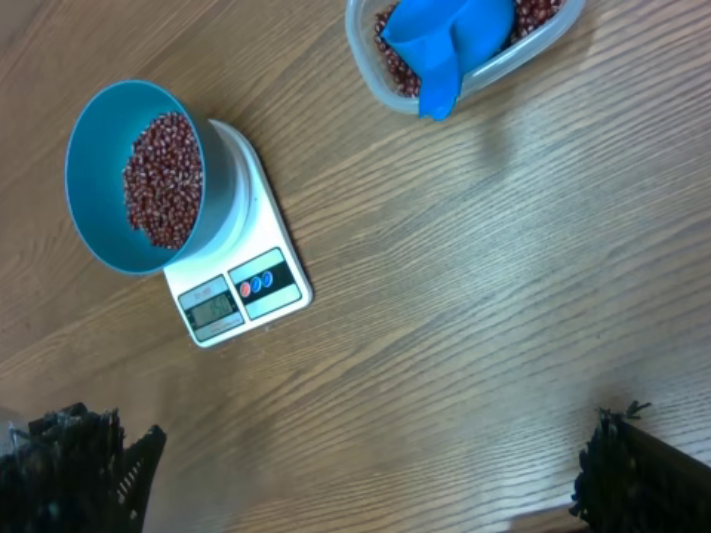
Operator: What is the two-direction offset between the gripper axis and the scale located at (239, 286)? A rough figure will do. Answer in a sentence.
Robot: The gripper should go 12cm left and 15cm down.
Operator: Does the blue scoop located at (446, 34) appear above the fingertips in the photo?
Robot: Yes.
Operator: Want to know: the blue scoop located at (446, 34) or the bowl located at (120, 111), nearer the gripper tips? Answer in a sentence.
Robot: The blue scoop — that one's closer.
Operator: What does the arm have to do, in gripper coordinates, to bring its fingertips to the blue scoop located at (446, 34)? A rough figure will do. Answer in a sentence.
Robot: Go 5cm right, 8cm up and 25cm forward.
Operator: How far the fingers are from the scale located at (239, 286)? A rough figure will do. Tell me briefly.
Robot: roughly 40cm
